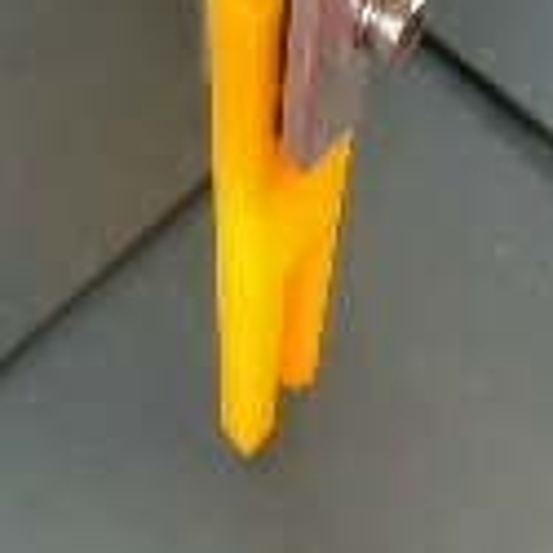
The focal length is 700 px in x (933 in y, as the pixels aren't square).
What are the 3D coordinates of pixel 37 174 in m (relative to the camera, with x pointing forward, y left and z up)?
(0.278, 0.098, 0.031)

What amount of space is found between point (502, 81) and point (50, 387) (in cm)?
24.3

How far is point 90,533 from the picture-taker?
0.840 feet

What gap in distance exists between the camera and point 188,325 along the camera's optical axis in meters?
0.30

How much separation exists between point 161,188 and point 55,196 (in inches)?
1.91

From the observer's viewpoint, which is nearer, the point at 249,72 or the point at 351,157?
the point at 249,72

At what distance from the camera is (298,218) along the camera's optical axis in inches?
7.28

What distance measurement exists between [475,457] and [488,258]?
0.07m

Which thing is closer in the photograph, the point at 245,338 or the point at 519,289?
the point at 245,338

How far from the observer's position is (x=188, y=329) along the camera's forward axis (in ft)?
0.97

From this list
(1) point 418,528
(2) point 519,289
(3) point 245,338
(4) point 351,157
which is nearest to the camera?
(3) point 245,338

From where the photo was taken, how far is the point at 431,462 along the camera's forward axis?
0.898 ft

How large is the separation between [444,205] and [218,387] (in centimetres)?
12.6

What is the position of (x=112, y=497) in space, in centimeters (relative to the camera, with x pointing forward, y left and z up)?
(26.2, 6.2, -6.3)

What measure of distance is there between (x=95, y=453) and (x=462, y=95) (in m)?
0.23

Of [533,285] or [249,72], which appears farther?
[533,285]

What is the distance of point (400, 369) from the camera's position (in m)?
0.29

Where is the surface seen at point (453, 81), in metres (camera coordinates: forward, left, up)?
(0.365, -0.092, 0.077)

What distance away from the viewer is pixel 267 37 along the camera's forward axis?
5.21 inches

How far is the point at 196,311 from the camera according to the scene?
0.30 meters

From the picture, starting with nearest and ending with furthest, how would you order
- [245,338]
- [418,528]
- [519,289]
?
[245,338] < [418,528] < [519,289]

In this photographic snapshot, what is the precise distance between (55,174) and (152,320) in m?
0.06

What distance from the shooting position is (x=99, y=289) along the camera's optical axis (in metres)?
0.30
